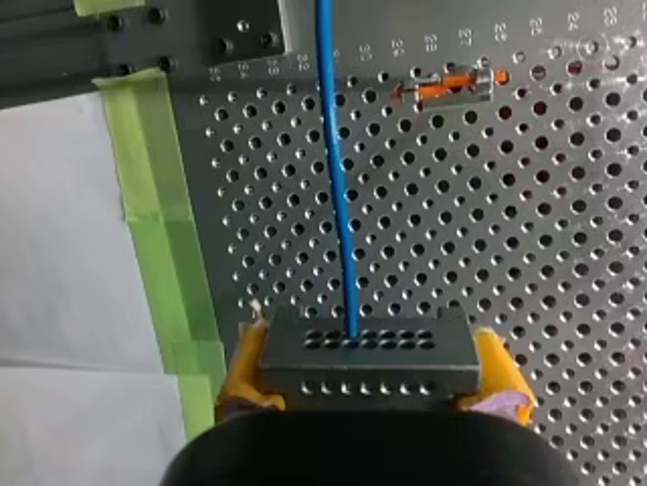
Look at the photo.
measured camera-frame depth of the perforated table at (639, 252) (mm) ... 361
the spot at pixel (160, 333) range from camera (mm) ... 465
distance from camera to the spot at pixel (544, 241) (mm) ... 377
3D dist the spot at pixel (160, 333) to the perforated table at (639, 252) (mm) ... 337
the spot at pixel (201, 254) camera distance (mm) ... 439
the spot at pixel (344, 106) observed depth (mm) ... 385
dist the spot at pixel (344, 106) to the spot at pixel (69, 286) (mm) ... 256
